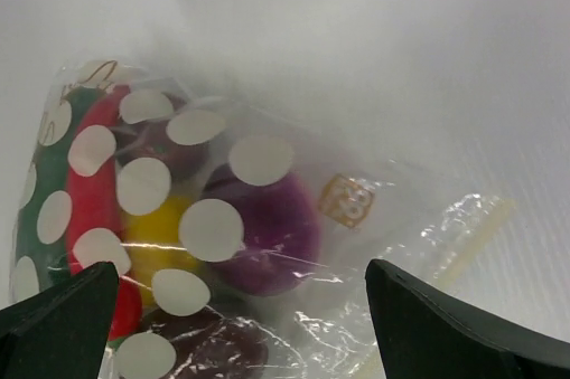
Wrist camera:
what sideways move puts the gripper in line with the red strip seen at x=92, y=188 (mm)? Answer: Left: 75 millimeters.
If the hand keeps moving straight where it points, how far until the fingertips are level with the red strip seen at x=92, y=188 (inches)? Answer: 2.8 inches.
